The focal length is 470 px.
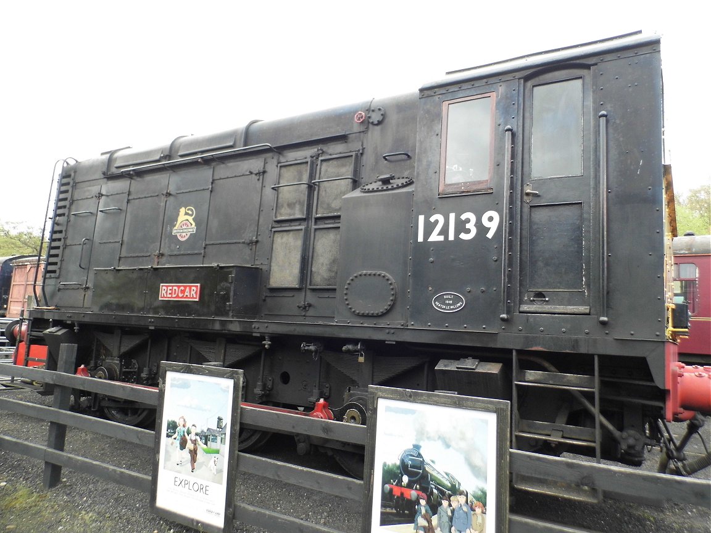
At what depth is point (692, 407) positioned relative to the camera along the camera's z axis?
3289 mm

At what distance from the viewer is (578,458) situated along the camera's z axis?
18.5 feet

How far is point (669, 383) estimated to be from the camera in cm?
303

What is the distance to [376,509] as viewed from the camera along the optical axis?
2.53m

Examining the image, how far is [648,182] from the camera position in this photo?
327cm

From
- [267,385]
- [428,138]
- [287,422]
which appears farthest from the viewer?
[267,385]

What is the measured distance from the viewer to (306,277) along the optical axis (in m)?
5.09

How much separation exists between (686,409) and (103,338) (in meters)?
6.65

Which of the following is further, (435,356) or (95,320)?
(95,320)

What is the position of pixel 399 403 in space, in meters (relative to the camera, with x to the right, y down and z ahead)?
(0.24, 0.76, 2.59)

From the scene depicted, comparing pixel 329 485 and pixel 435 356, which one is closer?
pixel 329 485

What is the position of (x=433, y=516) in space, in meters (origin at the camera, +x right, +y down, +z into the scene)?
(0.40, 1.27, 2.36)

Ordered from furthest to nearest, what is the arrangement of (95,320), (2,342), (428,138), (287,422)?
(2,342) → (95,320) → (428,138) → (287,422)

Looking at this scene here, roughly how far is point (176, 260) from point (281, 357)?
222cm

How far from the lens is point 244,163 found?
6.02 metres

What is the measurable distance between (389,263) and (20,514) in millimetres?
3614

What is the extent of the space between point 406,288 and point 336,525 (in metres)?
1.97

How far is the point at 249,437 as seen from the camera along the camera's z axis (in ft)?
16.9

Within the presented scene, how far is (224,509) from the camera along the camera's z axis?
10.0 feet

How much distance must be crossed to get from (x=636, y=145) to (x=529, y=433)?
2.22m

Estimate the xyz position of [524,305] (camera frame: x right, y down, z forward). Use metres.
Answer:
(1.27, 0.29, 3.48)

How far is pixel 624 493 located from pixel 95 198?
25.8 feet

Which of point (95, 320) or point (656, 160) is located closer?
point (656, 160)
